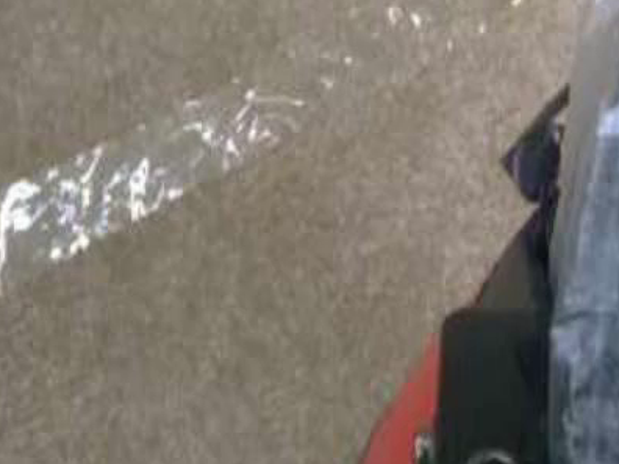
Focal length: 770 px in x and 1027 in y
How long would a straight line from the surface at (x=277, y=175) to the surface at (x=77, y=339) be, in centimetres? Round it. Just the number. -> 14
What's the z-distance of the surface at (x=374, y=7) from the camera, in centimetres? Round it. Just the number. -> 57
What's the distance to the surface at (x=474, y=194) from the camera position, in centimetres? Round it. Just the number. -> 52
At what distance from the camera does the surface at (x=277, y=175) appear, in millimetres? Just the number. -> 507
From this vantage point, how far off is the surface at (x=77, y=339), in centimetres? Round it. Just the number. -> 45
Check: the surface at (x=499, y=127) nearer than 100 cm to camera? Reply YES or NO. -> YES
